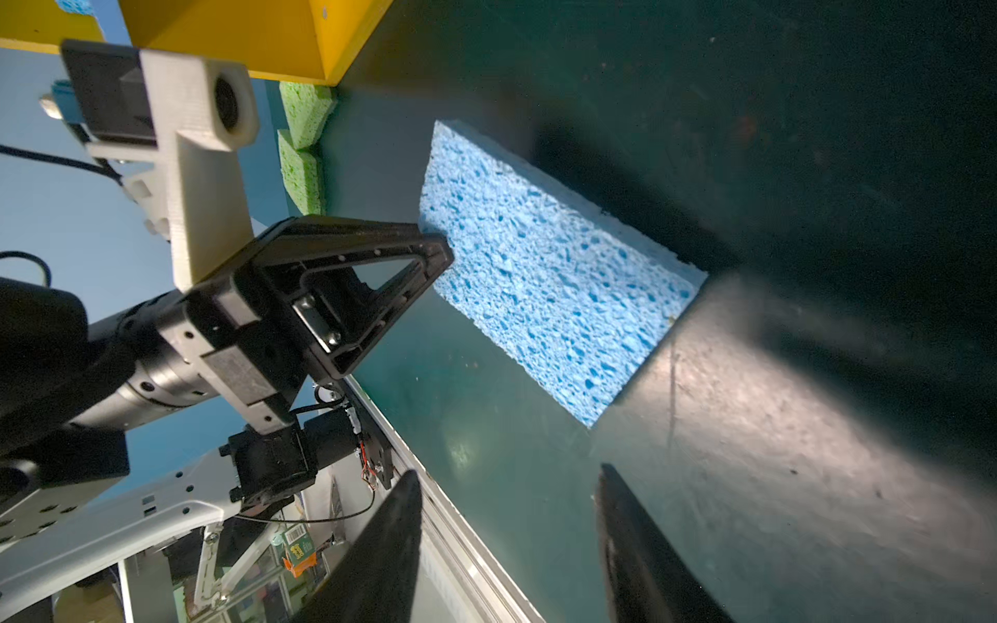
For horizontal alignment with the stationary gripper, must the green sponge at pixel (x=309, y=100) be moved to the left? Return a boolean.

False

Given that the light blue sponge at pixel (x=576, y=293) won't move, must the green sponge at pixel (x=309, y=100) go left or right to reach it?

Right

With respect to the camera, is the light blue sponge at pixel (x=576, y=293) moved farther or closer when it's brought to the green sponge at pixel (x=309, y=100)?

Farther

